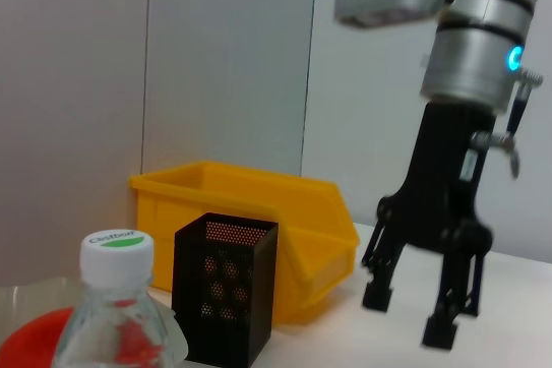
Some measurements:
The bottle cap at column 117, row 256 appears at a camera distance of 266mm.
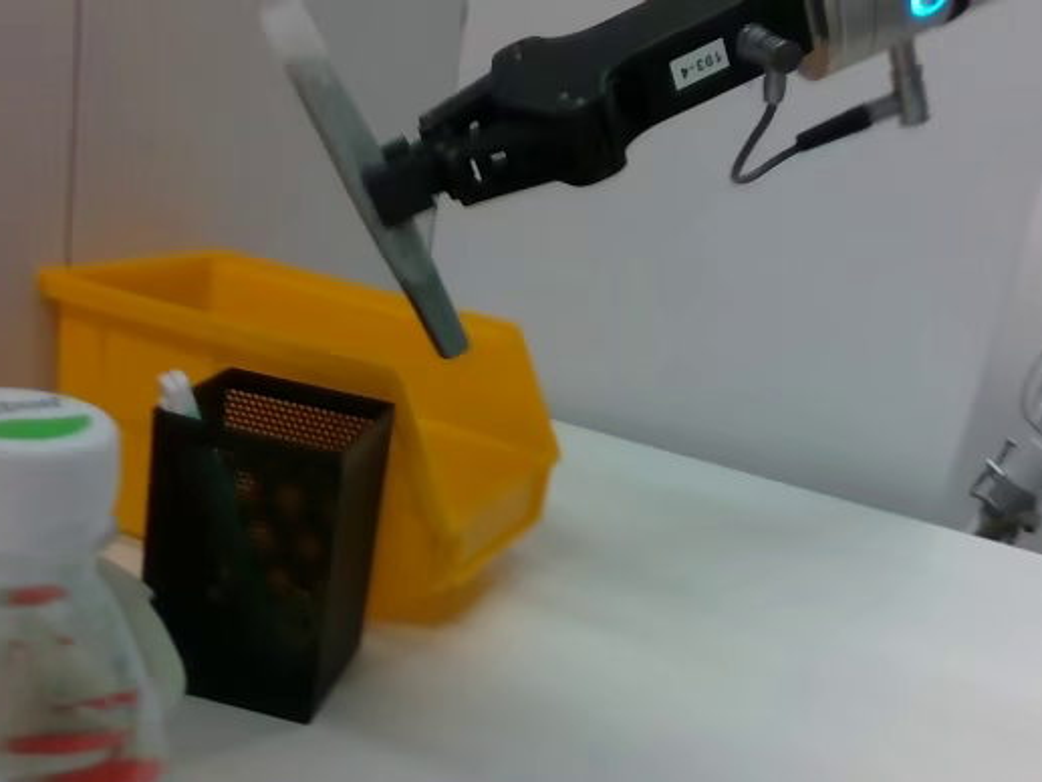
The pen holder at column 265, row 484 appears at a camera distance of 430mm.
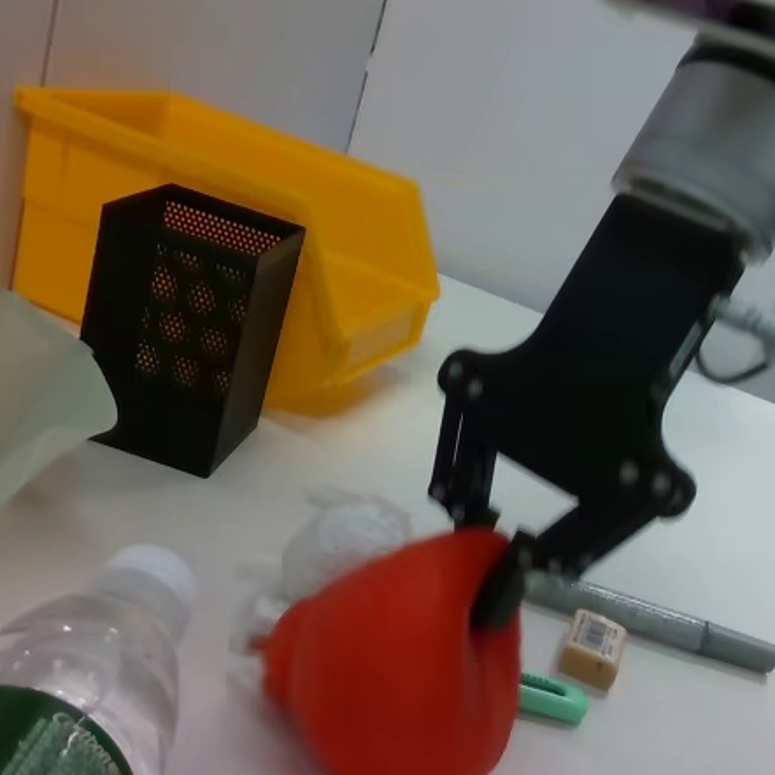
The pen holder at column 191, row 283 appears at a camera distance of 459mm.
